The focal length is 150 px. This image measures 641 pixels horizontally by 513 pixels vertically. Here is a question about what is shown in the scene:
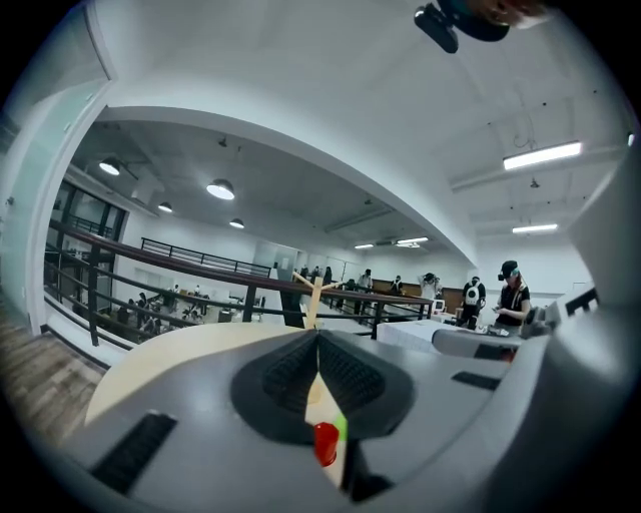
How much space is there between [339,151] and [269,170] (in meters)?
2.81

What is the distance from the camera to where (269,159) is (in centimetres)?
301.0

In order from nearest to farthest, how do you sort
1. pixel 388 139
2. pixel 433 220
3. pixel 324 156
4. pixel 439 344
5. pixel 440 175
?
pixel 439 344 → pixel 324 156 → pixel 388 139 → pixel 433 220 → pixel 440 175

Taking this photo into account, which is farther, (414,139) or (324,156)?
(414,139)

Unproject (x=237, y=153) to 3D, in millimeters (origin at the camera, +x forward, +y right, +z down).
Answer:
(2786, -1812, -2294)

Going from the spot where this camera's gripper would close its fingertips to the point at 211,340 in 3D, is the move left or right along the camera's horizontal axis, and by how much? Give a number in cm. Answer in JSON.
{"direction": "left", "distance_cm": 42.4}

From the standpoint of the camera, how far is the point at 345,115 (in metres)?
1.37

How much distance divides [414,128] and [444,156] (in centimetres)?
82.6

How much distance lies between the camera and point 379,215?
184.06 inches

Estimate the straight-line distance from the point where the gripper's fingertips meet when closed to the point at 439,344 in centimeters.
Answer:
14.4

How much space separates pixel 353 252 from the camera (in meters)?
6.68

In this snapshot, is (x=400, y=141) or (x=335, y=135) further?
(x=400, y=141)

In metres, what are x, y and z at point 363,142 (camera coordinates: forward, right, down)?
(1.438, 0.500, -1.275)

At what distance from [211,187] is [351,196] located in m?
3.44

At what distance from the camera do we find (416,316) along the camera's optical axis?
207.5cm

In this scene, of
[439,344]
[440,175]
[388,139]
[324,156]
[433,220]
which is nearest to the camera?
[439,344]

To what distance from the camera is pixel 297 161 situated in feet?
9.94

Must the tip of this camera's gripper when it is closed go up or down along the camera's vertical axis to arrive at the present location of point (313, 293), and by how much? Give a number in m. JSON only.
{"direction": "down", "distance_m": 0.045}

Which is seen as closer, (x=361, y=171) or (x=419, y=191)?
(x=361, y=171)

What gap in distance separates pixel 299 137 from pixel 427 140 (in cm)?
244.3

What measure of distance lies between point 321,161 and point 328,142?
19.2cm

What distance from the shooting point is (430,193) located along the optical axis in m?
2.07

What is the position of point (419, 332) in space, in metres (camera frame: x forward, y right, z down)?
(1.049, 0.837, 0.638)

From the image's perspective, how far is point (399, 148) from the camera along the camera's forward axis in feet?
5.86

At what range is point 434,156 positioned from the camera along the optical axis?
224.3 centimetres

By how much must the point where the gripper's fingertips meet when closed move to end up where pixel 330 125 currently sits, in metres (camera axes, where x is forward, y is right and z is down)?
(1.144, 0.107, -1.372)

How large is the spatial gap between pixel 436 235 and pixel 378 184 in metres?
1.75
